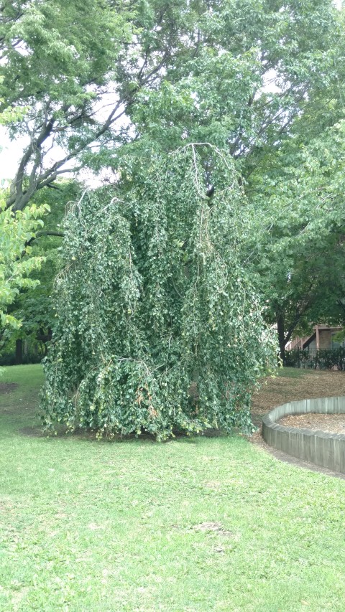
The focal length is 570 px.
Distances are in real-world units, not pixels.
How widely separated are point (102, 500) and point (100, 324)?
3.67 m

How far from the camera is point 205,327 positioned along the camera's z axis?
912cm

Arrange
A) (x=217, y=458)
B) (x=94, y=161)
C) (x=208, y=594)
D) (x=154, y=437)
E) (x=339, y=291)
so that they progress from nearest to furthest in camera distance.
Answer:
(x=208, y=594) < (x=217, y=458) < (x=154, y=437) < (x=94, y=161) < (x=339, y=291)

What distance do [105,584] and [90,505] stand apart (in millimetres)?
1854

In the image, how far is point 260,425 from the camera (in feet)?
38.0

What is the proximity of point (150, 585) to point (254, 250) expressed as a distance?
27.5ft

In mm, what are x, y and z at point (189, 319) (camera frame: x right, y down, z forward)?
(268, 217, 9016)

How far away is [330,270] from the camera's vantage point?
14.7 meters

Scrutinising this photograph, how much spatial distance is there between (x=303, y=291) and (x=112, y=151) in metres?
11.8

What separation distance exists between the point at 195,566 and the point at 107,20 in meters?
11.1

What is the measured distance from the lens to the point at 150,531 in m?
4.89

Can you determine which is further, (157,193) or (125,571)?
(157,193)

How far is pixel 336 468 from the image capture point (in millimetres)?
7535

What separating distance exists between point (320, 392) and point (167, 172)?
9691 mm

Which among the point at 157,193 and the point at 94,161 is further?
the point at 94,161

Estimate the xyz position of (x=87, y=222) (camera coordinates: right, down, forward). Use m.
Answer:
(-1.47, -1.45, 9.77)

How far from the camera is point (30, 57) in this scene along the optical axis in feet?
37.0

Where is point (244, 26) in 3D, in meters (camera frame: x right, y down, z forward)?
(1.61, -6.30, 12.77)

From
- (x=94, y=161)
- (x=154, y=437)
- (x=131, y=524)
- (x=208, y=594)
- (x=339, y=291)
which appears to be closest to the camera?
(x=208, y=594)

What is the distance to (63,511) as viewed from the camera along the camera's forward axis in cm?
548

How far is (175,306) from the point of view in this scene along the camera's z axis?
9.93 m

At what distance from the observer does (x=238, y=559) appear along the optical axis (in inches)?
168
